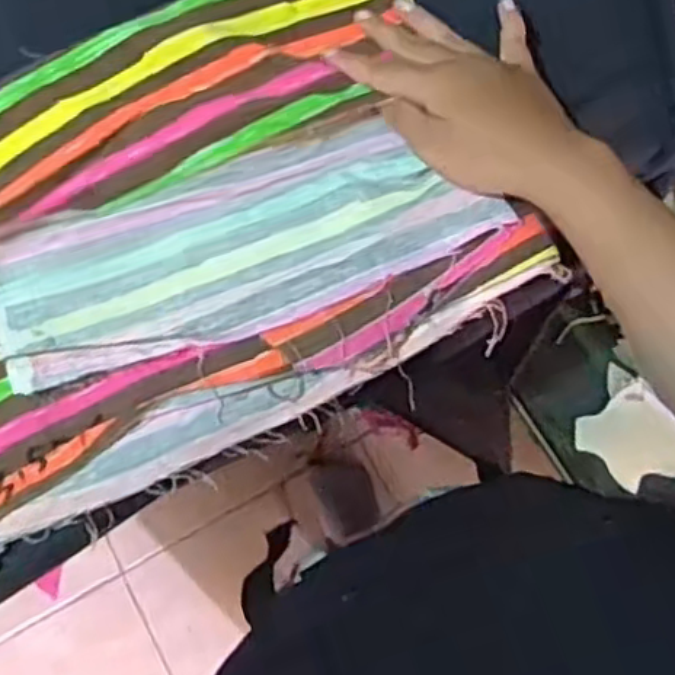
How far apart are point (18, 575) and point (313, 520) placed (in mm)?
887

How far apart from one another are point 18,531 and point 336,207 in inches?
9.50

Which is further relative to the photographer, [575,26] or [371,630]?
[575,26]

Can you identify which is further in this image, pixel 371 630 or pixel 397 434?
pixel 397 434

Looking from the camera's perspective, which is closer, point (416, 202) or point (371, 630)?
point (371, 630)

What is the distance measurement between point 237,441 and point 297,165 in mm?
159

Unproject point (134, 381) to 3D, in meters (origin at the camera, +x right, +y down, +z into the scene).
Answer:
(-0.107, 0.022, 0.465)

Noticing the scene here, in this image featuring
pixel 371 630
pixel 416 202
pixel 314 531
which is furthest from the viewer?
pixel 314 531

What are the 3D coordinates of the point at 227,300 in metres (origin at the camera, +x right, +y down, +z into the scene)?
(-0.060, -0.021, 0.477)

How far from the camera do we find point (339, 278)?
1.566 feet

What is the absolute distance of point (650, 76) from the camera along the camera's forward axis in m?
0.521

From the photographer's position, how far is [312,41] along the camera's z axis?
50.9 cm

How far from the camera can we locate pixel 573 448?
2.476 feet

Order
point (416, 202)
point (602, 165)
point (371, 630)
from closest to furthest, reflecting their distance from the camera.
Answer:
1. point (371, 630)
2. point (602, 165)
3. point (416, 202)

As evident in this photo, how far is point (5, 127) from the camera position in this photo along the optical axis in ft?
1.583

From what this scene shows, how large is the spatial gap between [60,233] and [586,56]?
0.328m

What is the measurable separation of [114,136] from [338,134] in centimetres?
12.6

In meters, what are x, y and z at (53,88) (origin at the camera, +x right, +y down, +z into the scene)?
(-0.160, -0.141, 0.482)

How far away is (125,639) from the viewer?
1.305 meters

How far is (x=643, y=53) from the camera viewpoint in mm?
521

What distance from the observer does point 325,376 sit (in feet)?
1.580

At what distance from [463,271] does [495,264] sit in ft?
0.062

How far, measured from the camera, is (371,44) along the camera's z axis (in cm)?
50.8
